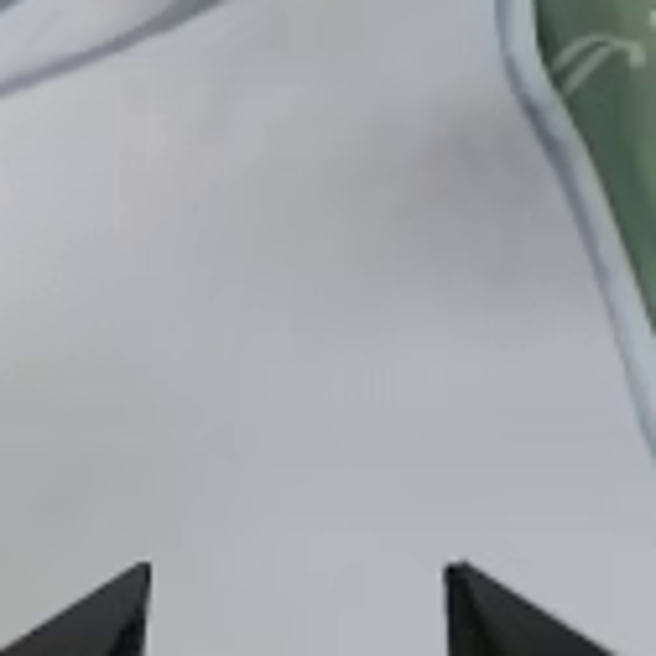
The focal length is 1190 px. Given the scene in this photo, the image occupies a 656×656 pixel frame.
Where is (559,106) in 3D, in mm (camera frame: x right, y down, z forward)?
(44, -42, 231)

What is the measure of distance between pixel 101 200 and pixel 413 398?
0.104m

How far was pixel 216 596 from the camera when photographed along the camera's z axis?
1.070 ft

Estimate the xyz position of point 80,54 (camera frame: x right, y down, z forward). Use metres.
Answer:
(-0.063, -0.069, 0.304)

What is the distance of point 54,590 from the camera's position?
37.0 cm

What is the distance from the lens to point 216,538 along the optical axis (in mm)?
320

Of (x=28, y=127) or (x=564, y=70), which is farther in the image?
(x=28, y=127)

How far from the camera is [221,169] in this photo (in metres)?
0.286

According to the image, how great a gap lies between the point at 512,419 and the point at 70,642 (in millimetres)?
127

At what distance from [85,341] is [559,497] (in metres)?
0.144

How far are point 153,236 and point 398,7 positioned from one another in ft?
0.307

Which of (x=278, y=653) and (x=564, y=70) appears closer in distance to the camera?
(x=564, y=70)

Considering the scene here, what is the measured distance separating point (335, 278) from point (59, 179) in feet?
0.305

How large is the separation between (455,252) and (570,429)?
1.74 inches

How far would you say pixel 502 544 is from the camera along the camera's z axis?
26.4 cm

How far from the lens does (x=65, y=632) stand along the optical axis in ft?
0.525

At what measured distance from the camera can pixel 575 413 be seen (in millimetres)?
247

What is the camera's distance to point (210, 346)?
30.3 cm

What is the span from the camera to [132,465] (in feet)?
1.095

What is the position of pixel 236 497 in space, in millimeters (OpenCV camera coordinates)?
(-24, 44, 311)
